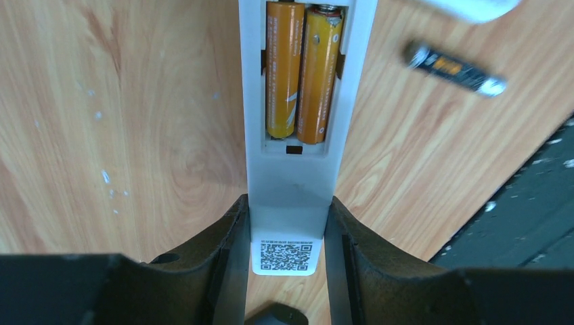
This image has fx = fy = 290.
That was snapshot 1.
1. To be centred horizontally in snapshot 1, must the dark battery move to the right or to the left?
left
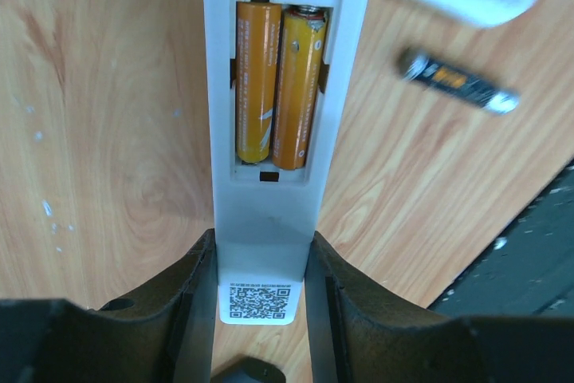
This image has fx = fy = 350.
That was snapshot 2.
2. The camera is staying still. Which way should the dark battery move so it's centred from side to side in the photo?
left
